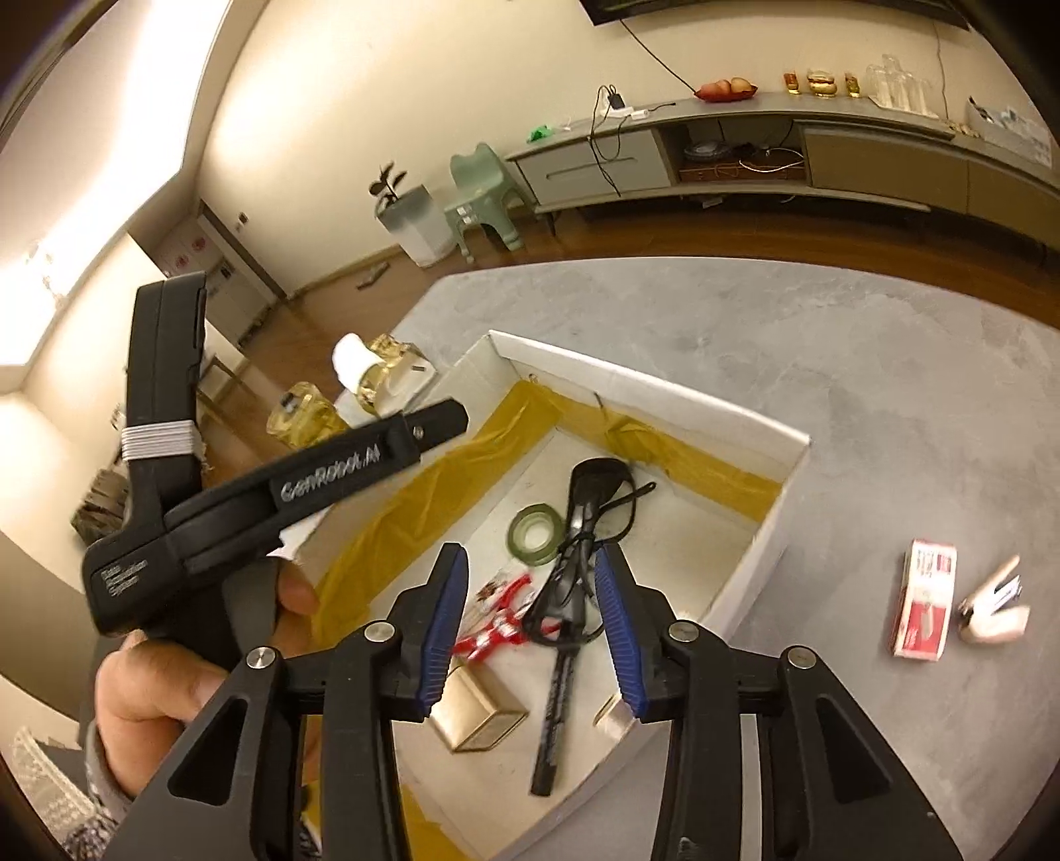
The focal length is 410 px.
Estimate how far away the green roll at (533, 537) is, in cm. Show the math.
Real size: about 4.9 cm
Endpoints: (526, 563), (544, 503)
Size in the image = sqrt((544 - 526)^2 + (563 - 503)^2) = 63 px
Distance from the camera = focal length * real size / size in the image = 410 * 4.9 / 63 = 31.9 cm
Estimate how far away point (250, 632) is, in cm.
10.8
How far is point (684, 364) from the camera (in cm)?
34.4
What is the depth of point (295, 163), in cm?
220.6
